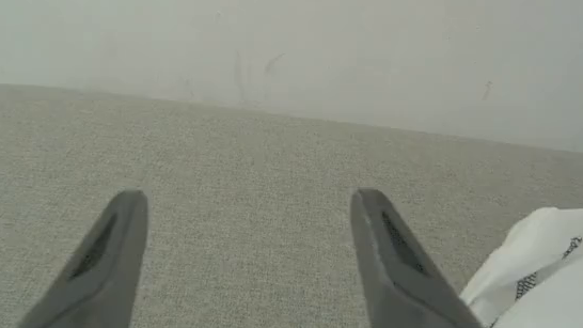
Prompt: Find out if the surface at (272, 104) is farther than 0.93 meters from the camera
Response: no

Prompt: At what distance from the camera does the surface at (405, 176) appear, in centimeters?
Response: 36.1 centimeters or so.

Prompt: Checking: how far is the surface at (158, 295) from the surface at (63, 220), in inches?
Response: Approximately 3.2 inches.

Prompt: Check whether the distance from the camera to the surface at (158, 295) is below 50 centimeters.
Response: yes

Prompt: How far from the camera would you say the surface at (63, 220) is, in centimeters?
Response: Roughly 28.6 centimeters from the viewpoint.

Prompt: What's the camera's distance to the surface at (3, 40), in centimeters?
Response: The surface at (3, 40) sits about 56.7 centimeters away.

